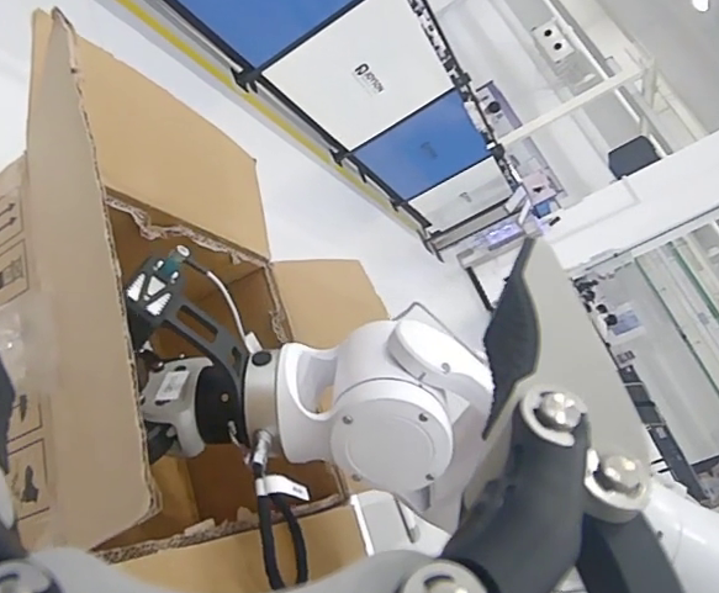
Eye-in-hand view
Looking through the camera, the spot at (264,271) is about 1.9 feet away.
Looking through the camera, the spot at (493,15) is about 20.8 feet away.
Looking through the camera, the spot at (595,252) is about 17.9 feet away.
